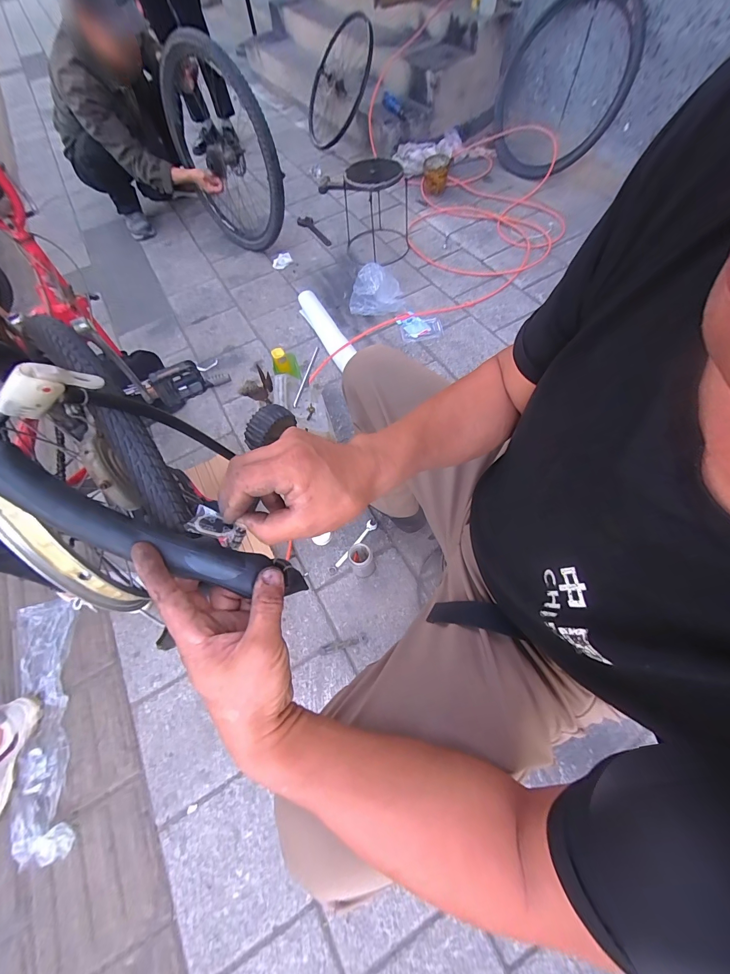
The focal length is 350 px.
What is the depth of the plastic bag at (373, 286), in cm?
137.8
